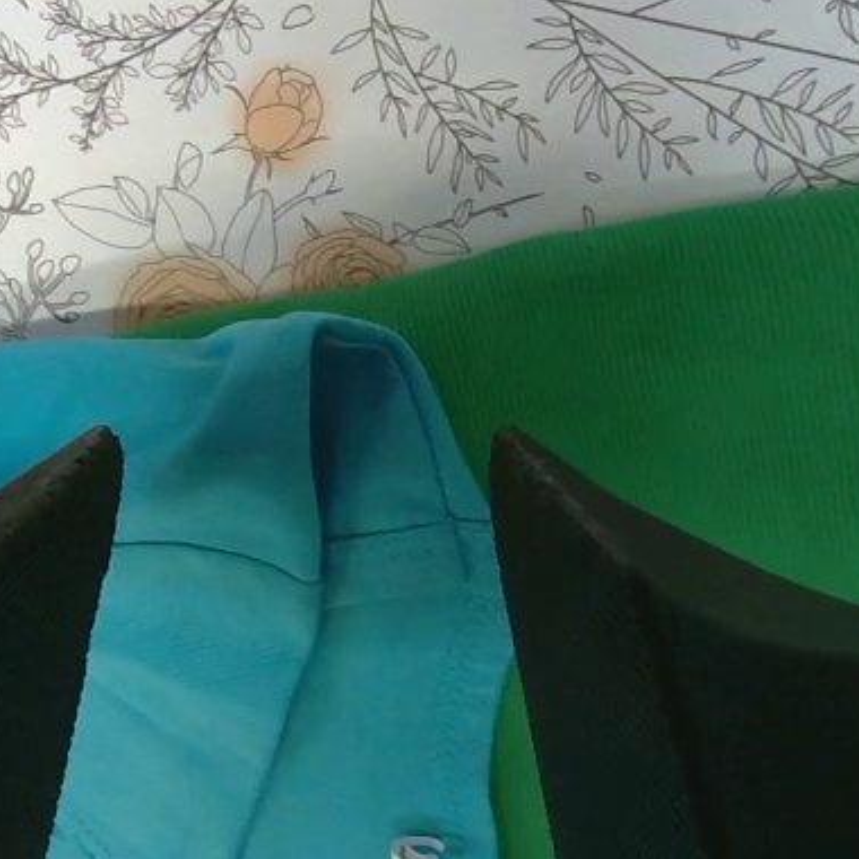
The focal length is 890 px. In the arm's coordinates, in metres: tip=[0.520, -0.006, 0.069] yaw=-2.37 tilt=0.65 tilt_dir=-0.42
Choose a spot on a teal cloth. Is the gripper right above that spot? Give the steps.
Teal cloth: pixel (301, 649)
Spot straight below the gripper: (343, 391)
Error right in the picture: about -0.007 m
Error up in the picture: about -0.057 m
Picture right, in the arm's axes = (cos(yaw), sin(yaw)) = (cos(-2.37), sin(-2.37)) = (-0.717, -0.697)
Picture up, in the arm's axes = (-sin(yaw), cos(yaw)) = (0.697, -0.717)
Move = error right * picture right + error up * picture up = -0.007 * (-0.717, -0.697) + (-0.057) * (0.697, -0.717) = (-0.035, 0.046) m
New position = tip + move = (0.520, -0.006) + (-0.035, 0.046) = (0.485, 0.040) m
Distance to move = sqrt((-0.035)^2 + 0.046^2) = 0.058 m
Lined up (within 0.02 m)? 0.058 >= 0.02, so no
